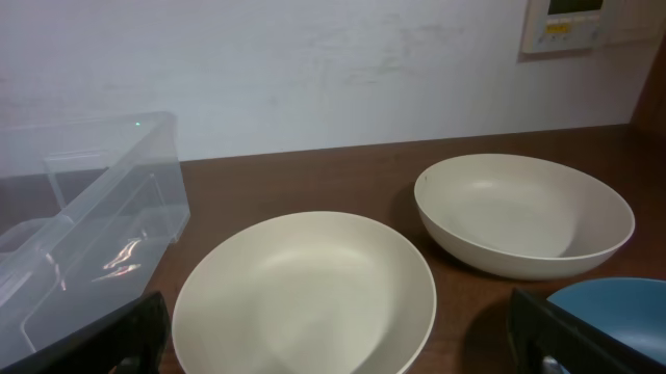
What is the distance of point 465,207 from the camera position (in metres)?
0.420

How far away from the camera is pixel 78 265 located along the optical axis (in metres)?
0.256

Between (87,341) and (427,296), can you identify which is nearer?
(87,341)

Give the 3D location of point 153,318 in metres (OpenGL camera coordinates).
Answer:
(-0.047, -0.036, -0.090)

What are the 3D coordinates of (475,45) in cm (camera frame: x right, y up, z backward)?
(24.1, 23.4, -55.7)

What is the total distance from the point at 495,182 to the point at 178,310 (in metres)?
0.387

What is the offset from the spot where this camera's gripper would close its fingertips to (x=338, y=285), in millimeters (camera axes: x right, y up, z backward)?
(8, -60, -228)

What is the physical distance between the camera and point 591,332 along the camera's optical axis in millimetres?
67

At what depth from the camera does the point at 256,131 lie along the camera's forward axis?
1.997 feet

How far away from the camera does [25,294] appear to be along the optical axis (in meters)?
0.207

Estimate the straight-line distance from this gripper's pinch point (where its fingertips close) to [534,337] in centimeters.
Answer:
5.0

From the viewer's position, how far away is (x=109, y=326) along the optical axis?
7.4 cm

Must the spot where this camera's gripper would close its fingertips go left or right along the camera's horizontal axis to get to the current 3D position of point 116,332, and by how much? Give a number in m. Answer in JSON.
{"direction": "left", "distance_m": 0.048}

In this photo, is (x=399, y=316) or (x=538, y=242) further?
(x=538, y=242)

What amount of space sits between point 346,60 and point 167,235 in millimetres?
381

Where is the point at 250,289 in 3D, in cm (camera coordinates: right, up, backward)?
(-7.5, -9.7, -31.6)

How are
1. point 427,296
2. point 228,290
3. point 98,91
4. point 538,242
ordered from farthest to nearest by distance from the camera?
1. point 98,91
2. point 538,242
3. point 228,290
4. point 427,296

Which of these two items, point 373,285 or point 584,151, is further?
point 584,151

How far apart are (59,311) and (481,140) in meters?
0.615

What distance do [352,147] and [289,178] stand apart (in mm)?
151

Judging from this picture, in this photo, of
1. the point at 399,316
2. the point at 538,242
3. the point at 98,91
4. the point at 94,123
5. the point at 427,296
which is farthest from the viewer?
the point at 98,91

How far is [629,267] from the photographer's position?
1.045ft

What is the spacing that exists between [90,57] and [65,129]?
0.649ft

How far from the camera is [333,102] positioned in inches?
23.23

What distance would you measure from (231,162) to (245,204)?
0.520 ft

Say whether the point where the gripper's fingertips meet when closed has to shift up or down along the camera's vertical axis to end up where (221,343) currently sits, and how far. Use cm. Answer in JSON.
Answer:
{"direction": "down", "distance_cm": 8.9}

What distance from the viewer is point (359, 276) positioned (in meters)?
0.328
